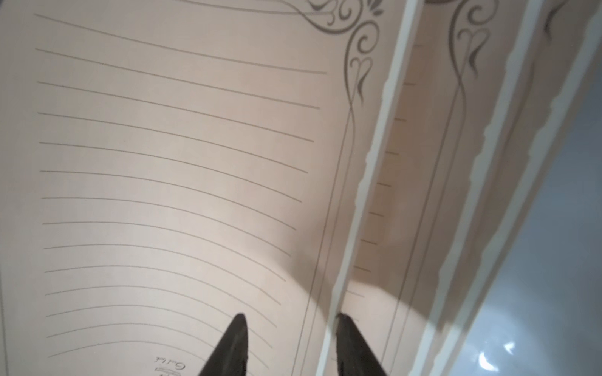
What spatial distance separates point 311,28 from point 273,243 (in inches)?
3.33

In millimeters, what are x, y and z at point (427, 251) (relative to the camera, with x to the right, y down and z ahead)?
(49, 23, 102)

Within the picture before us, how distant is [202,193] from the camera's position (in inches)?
4.65

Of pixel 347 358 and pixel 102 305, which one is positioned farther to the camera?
pixel 102 305

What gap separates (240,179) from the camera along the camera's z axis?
11.3cm

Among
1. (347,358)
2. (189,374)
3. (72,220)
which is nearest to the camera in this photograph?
(347,358)

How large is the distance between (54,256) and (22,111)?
6.5 cm

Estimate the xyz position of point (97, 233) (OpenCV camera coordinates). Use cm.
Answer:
(-10.1, 2.1, 12.3)

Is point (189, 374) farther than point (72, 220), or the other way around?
point (189, 374)

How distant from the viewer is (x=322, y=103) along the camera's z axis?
0.098 m

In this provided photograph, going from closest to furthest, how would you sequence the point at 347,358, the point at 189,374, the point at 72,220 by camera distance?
the point at 347,358, the point at 72,220, the point at 189,374

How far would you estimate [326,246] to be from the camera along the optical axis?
0.113 meters

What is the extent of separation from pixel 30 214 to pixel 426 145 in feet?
0.573

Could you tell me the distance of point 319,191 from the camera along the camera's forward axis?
0.354ft

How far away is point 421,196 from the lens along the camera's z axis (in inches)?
3.86

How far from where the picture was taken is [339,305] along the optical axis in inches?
4.63

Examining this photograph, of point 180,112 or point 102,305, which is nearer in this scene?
point 180,112

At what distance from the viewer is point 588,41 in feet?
0.248

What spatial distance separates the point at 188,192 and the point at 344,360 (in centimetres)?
9.1

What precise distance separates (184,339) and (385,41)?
16.9 cm

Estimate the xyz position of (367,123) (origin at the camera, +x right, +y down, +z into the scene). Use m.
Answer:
(0.025, -0.023, 0.097)

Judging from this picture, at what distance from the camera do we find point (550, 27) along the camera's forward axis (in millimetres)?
77

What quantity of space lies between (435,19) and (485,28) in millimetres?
15
